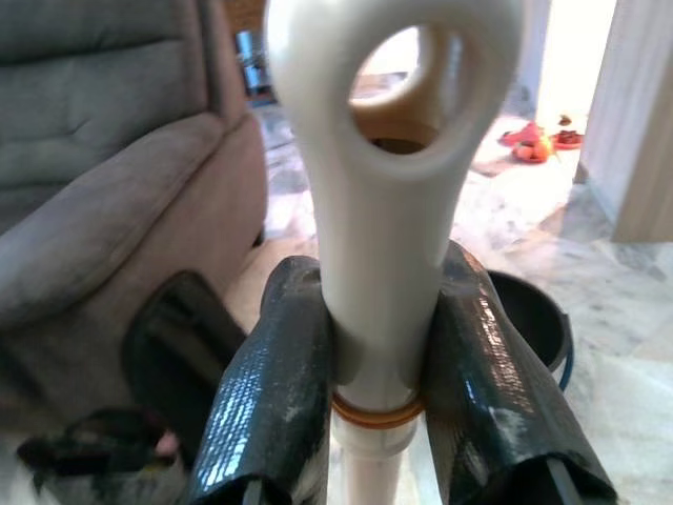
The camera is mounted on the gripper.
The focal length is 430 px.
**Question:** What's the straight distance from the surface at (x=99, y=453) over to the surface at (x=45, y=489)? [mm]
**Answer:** 97 mm

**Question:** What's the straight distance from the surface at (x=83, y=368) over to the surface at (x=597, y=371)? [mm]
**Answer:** 1060 mm

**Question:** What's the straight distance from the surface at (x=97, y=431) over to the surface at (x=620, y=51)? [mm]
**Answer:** 1656 mm

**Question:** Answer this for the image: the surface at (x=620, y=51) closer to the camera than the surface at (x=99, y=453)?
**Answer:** No.

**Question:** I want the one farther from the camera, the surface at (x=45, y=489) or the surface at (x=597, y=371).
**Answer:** The surface at (x=597, y=371), it's more distant.

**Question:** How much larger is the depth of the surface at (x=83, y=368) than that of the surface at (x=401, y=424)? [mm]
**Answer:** Estimated 696 mm.

